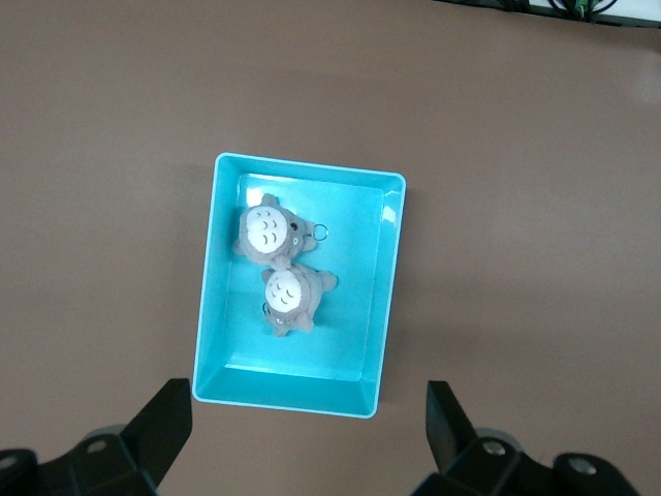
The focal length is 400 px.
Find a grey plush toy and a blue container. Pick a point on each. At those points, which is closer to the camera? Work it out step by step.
Grey plush toy: pixel (294, 289), depth ≈ 53.6 cm
Blue container: pixel (322, 371), depth ≈ 62.3 cm
Compare the depths: 53.6 < 62.3
Answer: grey plush toy
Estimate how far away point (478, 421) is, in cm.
63.7
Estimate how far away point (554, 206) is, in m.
0.620
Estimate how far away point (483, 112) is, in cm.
60.8
